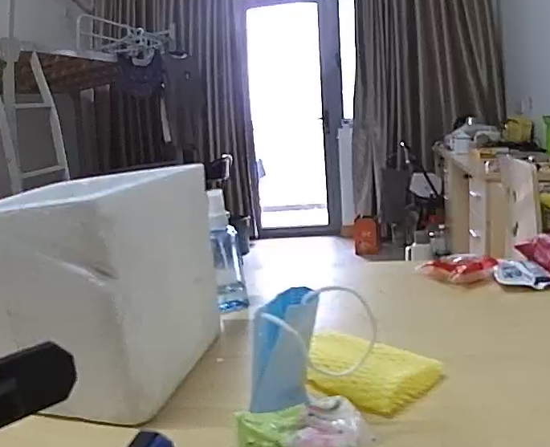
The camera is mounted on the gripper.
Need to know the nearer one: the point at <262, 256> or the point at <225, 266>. the point at <225, 266>
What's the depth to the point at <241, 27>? 12.5 ft
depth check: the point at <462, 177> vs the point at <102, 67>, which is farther the point at <102, 67>
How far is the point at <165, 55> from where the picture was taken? 10.7 ft
